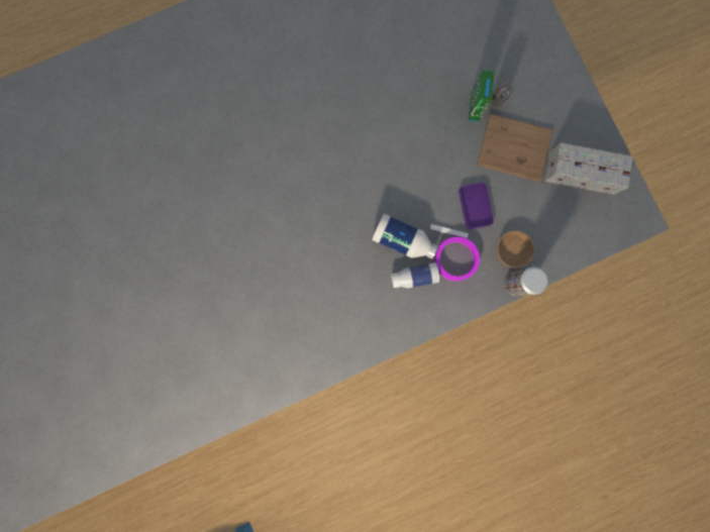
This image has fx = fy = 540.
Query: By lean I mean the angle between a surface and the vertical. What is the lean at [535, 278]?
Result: Approx. 90°.
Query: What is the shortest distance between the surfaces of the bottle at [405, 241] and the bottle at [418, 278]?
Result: Approx. 1.0cm.
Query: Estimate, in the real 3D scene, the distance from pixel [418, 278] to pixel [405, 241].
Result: Approx. 8.1cm.
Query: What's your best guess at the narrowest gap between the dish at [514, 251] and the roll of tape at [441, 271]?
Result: Approx. 3.9cm.
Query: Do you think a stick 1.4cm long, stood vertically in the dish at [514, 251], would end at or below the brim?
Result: Yes.
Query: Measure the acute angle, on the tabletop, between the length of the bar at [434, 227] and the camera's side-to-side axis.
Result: Approx. 14°.
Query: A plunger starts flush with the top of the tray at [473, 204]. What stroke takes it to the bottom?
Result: Approx. 1.2cm.
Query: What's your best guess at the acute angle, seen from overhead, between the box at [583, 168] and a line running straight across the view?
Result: Approx. 11°.
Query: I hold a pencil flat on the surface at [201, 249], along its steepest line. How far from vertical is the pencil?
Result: Approx. 90°.
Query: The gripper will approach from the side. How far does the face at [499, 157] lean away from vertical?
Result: Approx. 90°.
